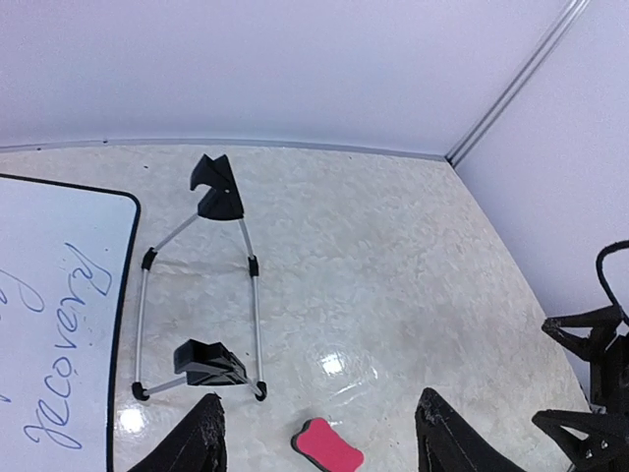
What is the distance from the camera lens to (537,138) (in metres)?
0.662

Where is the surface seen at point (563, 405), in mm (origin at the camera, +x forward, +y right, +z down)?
(472, 458, 312)

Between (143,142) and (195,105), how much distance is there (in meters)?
0.092

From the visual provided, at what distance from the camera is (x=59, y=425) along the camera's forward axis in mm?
211

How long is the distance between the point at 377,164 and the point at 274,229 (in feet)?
0.968

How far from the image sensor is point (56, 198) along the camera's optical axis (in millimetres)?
332

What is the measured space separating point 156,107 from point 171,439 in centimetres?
47.9

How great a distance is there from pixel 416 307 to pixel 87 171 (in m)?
0.481

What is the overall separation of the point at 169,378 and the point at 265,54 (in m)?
0.422

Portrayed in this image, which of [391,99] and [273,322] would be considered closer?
[273,322]

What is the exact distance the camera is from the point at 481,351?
47.1cm

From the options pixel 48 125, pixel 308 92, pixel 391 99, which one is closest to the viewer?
pixel 48 125

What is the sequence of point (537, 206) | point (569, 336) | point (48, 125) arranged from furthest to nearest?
point (537, 206)
point (48, 125)
point (569, 336)

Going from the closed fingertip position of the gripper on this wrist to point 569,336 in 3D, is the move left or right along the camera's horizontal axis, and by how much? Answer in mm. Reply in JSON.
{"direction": "right", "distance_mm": 237}

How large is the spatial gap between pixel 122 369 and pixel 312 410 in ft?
0.627

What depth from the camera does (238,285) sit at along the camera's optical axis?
1.240 ft

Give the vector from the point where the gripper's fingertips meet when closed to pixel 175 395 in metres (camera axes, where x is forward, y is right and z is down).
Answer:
(0.185, -0.130, 0.096)

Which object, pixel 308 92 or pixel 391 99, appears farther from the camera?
pixel 391 99

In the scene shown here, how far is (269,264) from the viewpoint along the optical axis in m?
0.414

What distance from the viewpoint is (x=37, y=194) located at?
32.1 cm

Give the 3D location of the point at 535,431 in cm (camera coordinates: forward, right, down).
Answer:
(41.4, 34.9, 31.0)

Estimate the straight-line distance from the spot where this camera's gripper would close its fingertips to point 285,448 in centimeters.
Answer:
25.0

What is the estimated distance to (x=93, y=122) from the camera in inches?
16.00

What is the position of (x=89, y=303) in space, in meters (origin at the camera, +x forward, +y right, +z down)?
(0.289, -0.223, 0.066)

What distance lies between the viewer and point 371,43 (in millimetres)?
485

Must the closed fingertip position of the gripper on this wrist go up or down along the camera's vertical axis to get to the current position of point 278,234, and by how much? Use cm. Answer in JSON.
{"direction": "up", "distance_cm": 5.3}

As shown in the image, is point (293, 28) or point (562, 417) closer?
point (562, 417)
